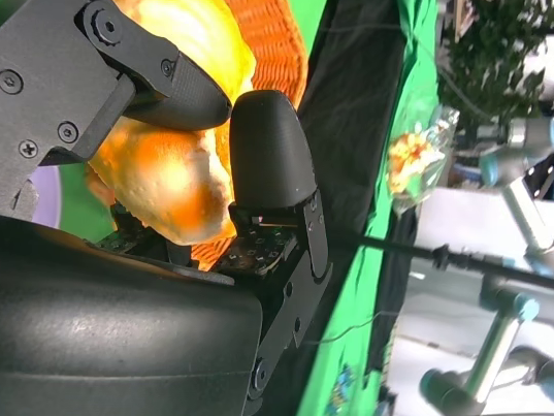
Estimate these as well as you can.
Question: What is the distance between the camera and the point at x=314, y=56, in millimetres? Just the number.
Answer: 1062

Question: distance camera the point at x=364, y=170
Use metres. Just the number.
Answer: 0.926

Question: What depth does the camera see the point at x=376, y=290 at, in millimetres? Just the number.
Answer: 1041

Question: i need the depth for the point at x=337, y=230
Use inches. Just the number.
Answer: 34.3

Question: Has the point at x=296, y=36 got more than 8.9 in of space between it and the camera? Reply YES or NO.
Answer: YES

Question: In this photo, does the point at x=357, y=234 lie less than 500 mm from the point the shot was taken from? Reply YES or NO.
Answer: NO

